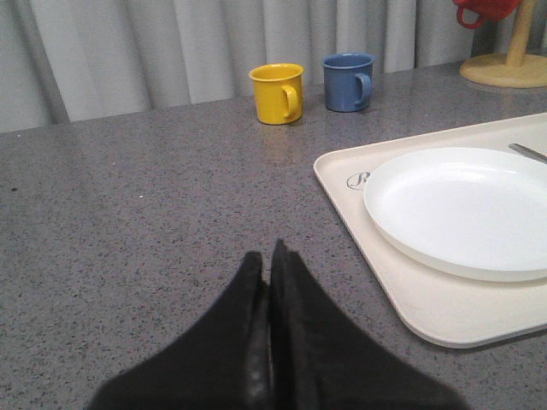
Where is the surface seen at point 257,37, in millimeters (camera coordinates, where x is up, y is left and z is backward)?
(246, 27, -694)

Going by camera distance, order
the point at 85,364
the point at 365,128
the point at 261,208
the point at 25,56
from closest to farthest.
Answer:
the point at 85,364
the point at 261,208
the point at 365,128
the point at 25,56

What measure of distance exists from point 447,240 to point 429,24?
523mm

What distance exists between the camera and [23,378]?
0.276 metres

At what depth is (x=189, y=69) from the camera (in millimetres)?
688

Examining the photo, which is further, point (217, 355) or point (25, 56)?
point (25, 56)

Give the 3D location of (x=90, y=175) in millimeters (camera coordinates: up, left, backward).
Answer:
(13, 226, -518)

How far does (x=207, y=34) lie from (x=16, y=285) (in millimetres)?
461

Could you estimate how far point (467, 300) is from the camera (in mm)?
295

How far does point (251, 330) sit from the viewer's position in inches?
3.12

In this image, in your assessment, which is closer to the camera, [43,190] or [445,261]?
[445,261]

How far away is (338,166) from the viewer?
1.554 ft

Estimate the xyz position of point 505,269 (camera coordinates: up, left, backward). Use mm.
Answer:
(-58, -160, -293)

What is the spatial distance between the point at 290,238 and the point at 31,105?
0.526 meters

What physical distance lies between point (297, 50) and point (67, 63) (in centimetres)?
36.3

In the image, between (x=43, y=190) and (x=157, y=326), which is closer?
(x=157, y=326)

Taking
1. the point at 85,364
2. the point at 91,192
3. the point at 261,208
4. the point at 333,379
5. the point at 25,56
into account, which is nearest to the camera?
the point at 333,379

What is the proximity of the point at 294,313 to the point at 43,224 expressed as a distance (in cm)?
42.4

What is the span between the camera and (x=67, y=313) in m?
0.323

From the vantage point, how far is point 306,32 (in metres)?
0.699

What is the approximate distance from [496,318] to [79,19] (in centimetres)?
64.2

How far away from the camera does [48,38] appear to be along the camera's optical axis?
0.624m

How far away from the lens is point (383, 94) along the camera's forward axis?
0.670 meters
